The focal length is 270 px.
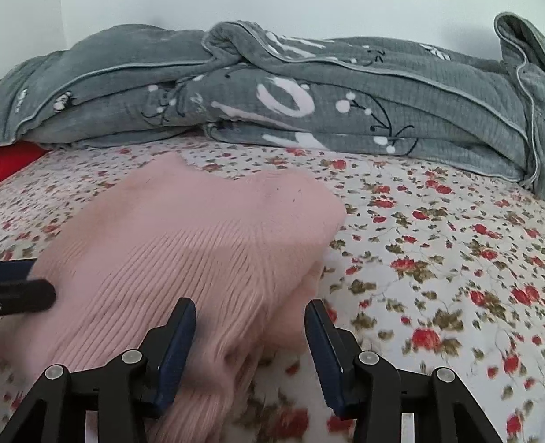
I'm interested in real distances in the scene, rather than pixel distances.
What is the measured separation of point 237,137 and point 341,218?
0.323 meters

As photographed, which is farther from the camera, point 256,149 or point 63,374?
point 256,149

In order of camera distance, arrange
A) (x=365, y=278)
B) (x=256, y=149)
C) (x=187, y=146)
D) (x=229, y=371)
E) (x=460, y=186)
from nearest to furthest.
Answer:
(x=229, y=371)
(x=365, y=278)
(x=460, y=186)
(x=256, y=149)
(x=187, y=146)

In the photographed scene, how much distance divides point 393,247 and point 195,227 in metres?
0.166

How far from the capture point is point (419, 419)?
0.058m

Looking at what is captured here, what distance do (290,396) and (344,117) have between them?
388mm

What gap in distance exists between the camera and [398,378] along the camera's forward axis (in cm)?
6.4

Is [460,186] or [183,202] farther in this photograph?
[460,186]

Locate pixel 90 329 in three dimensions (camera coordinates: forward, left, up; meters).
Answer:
(0.101, 0.086, -0.051)

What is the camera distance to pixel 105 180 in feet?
1.227

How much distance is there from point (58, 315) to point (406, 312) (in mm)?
212

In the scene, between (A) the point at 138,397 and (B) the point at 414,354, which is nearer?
(A) the point at 138,397

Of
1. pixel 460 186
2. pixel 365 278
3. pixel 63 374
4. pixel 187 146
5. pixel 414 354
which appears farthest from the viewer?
pixel 187 146

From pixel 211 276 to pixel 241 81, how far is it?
1.261 feet

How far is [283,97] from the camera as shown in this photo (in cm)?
40.4

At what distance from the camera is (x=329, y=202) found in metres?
0.197

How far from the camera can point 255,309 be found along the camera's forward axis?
4.55 inches

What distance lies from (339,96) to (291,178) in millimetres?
248

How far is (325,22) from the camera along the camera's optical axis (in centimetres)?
58.2

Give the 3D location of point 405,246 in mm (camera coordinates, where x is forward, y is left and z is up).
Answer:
(221, -119, -21)

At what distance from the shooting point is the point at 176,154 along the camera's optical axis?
1.042 ft

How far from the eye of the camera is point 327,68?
39.2 cm

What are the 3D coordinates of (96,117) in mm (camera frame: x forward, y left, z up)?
(475, 381, 238)
